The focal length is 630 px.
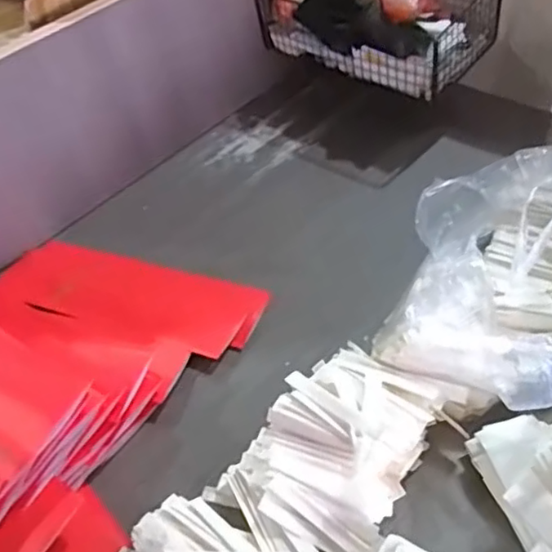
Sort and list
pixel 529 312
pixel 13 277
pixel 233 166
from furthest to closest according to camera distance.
pixel 233 166, pixel 13 277, pixel 529 312

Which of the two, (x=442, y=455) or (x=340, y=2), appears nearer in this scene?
(x=442, y=455)

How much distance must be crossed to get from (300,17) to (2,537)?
67.8 cm

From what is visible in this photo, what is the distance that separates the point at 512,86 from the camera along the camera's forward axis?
2.799ft

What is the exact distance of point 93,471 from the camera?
0.517 metres

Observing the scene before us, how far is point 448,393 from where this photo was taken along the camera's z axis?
1.578ft

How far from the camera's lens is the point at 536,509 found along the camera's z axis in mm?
421

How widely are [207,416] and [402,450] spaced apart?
18.1 cm

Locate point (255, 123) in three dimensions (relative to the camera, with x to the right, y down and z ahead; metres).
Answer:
(-0.027, -0.204, 0.870)

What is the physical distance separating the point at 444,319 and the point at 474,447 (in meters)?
0.105

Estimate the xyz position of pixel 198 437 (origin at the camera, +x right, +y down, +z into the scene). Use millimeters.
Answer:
(-67, 141, 539)

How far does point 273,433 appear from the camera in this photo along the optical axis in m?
0.493

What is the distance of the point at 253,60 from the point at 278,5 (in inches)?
3.58

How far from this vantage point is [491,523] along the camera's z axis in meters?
0.451

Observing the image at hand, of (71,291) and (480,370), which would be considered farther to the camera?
(71,291)

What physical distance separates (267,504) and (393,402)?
12.5 cm

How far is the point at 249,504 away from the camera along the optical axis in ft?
1.519

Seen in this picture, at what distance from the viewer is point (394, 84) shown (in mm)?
773

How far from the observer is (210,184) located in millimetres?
784

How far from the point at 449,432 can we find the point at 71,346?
1.098ft

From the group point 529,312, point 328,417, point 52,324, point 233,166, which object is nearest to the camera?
point 328,417

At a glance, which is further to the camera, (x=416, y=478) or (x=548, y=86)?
(x=548, y=86)

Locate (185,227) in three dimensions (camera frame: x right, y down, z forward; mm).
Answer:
(-104, -54, 735)
